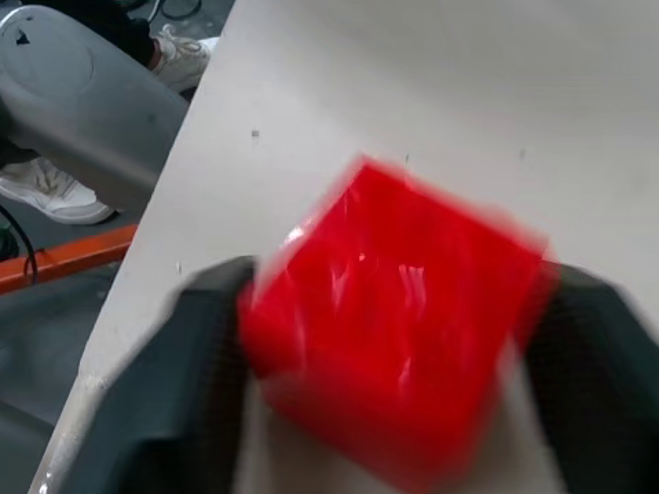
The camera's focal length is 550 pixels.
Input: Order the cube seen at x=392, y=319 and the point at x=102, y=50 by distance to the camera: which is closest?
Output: The cube seen at x=392, y=319
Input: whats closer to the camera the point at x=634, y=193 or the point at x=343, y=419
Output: The point at x=343, y=419
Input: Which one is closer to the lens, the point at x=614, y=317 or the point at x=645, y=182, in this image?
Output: The point at x=614, y=317
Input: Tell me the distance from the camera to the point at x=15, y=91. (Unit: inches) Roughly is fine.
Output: ~12 in
